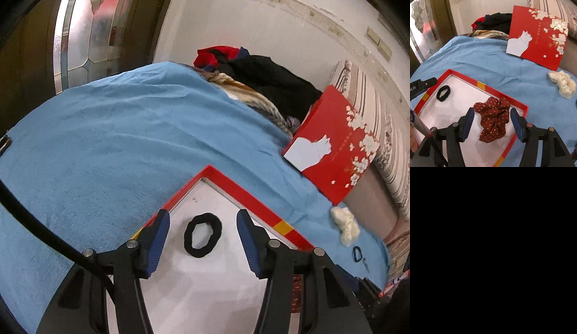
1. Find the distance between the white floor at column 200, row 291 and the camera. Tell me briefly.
12.5 centimetres, roughly.
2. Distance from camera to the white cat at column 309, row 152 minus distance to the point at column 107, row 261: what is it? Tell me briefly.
24.9 centimetres farther.
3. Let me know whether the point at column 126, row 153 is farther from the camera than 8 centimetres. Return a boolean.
True
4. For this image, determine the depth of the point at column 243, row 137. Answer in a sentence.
I'd estimate 32.4 centimetres.
